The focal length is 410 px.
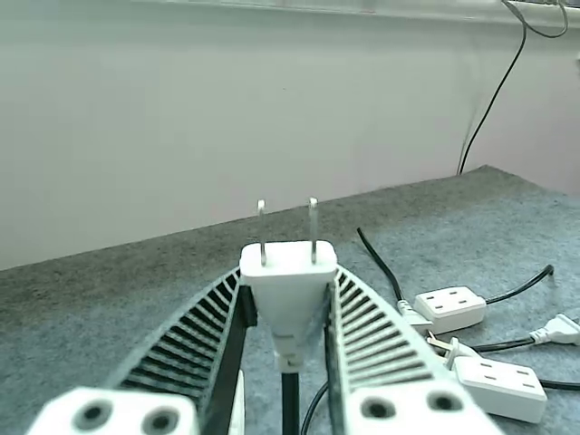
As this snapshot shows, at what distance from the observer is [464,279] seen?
0.39 metres

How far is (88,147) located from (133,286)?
0.14 m

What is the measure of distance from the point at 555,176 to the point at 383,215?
536mm

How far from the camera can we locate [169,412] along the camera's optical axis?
7.2cm

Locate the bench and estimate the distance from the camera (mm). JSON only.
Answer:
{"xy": [82, 307], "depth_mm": 347}

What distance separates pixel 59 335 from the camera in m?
0.31

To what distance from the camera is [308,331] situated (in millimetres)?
117

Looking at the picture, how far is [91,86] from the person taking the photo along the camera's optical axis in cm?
37.7

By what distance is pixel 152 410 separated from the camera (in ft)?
0.24

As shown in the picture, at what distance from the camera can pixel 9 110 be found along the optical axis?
353 millimetres

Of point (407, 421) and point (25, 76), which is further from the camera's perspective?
point (25, 76)

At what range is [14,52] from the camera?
1.116ft

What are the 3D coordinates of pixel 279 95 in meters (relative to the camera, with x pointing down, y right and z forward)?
(-0.141, -0.012, 0.473)

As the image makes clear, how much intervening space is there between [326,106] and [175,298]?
0.30m

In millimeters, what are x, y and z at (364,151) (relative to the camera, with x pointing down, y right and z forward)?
(-92, 104, 570)

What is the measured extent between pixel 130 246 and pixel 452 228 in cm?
37.6

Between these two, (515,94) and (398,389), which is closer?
(398,389)

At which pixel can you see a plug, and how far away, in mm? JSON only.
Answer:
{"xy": [289, 261], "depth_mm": 110}

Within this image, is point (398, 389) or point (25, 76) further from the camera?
point (25, 76)
